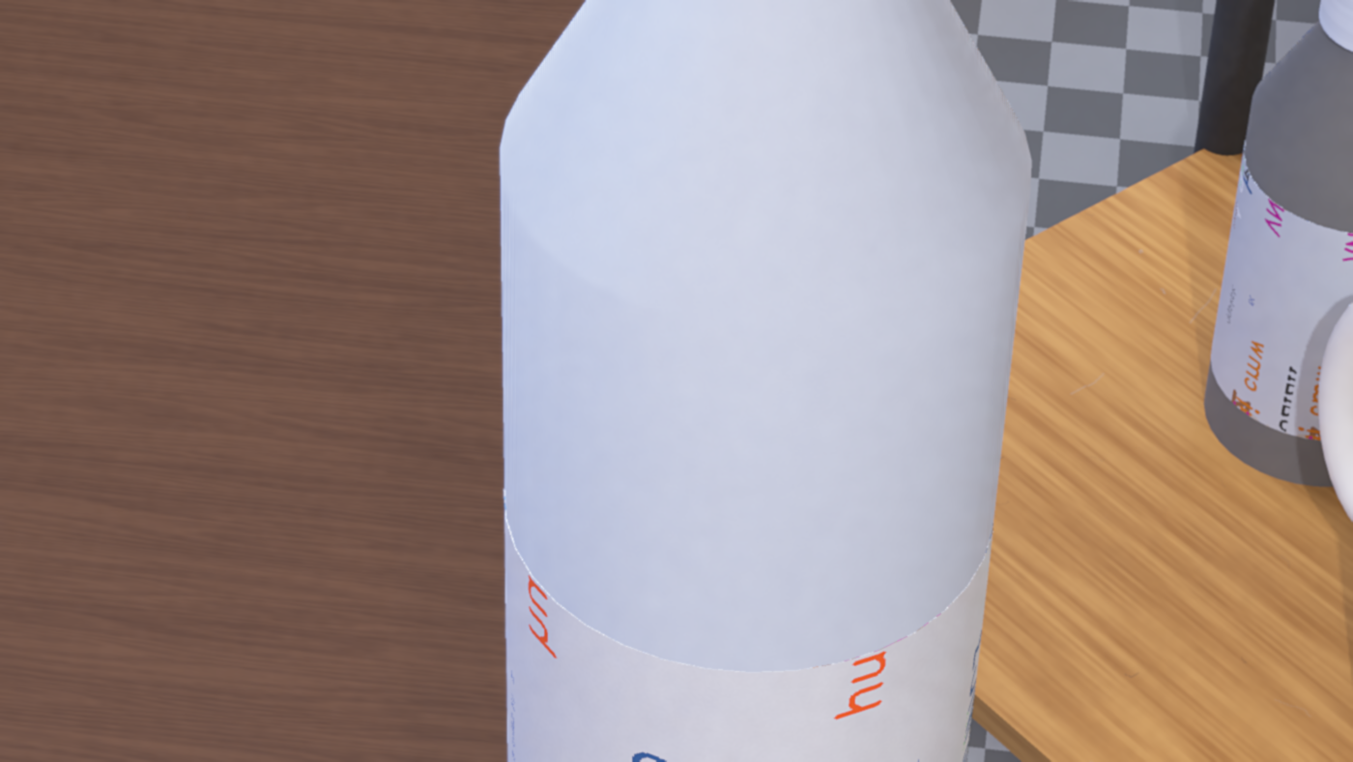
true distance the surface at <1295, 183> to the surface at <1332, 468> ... 7 centimetres.
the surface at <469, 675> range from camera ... 201 centimetres.
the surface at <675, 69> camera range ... 55 centimetres.
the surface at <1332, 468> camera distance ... 82 centimetres.
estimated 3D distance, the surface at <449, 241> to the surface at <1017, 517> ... 146 centimetres.
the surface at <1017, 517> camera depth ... 85 centimetres.
